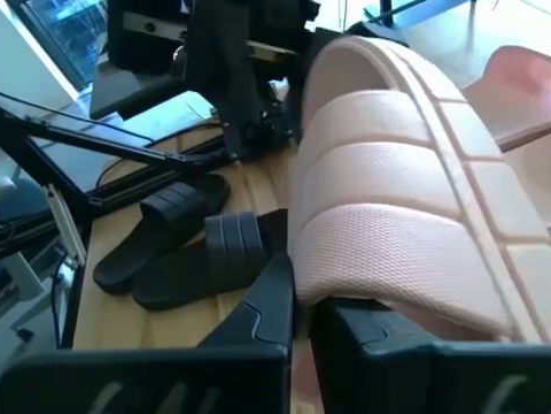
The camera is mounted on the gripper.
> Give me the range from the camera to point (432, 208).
0.093 m.
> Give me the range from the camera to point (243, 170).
0.680 m.
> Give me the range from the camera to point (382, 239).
0.085 m.
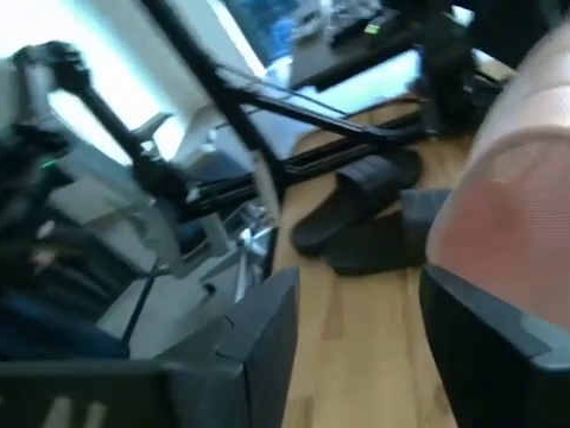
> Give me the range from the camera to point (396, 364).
0.438 m.
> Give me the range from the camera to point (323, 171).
0.772 m.
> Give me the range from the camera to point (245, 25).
3.537 m.
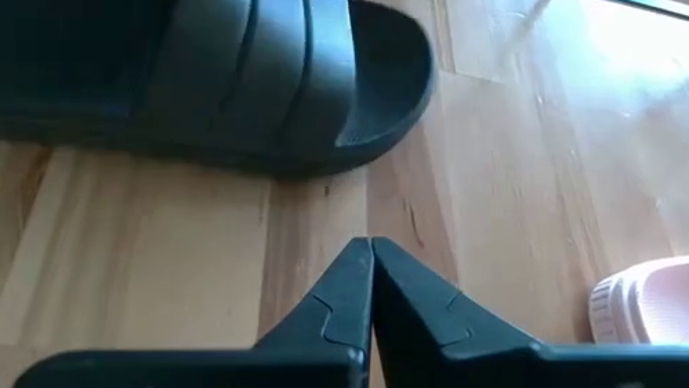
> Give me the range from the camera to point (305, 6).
0.163 m.
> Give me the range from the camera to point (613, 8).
0.336 m.
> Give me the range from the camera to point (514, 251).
0.215 m.
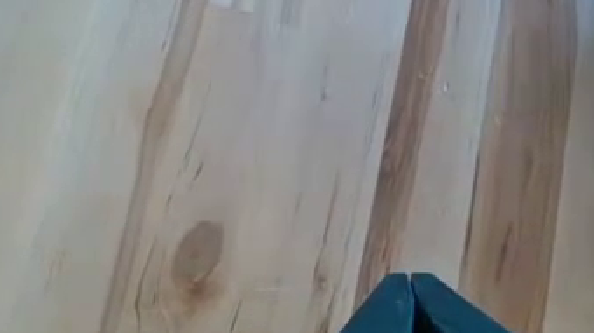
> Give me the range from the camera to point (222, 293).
0.225 m.
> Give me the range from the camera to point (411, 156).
0.247 m.
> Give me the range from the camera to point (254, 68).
0.247 m.
